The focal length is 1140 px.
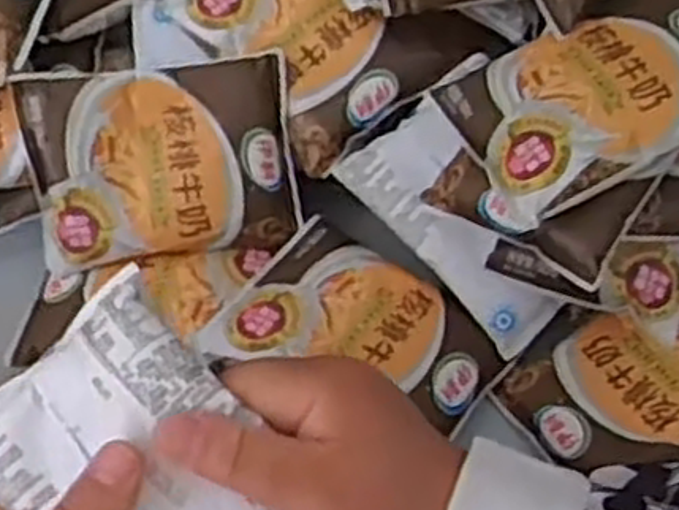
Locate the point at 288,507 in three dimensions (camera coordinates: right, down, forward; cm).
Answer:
(-1.8, 8.9, 40.2)

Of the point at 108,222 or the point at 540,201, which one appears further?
the point at 108,222

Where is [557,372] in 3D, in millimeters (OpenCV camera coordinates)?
(102, 55, 525)

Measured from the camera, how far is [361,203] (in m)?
0.57

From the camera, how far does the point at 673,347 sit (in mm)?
508

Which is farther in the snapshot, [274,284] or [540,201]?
[274,284]

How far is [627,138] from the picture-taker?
477 millimetres

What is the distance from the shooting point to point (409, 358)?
0.54 m

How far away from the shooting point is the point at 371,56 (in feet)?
1.91

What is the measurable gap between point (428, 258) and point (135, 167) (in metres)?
0.15

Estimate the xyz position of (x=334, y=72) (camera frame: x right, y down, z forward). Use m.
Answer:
(-0.002, -0.091, 0.585)

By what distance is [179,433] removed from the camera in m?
0.41

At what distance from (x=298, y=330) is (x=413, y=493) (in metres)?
0.15

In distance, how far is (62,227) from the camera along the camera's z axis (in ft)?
1.91

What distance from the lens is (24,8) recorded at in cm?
59.1

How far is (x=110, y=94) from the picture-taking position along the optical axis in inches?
22.81

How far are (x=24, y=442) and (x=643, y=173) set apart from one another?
0.896 feet

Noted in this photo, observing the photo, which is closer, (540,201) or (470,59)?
(540,201)

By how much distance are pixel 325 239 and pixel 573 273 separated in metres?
0.15

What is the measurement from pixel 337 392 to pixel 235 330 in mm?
141

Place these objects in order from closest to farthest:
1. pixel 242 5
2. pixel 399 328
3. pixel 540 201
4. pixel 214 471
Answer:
pixel 214 471 < pixel 540 201 < pixel 399 328 < pixel 242 5

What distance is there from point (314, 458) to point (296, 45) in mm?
262

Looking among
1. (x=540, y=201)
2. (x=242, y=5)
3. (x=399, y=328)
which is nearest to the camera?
(x=540, y=201)
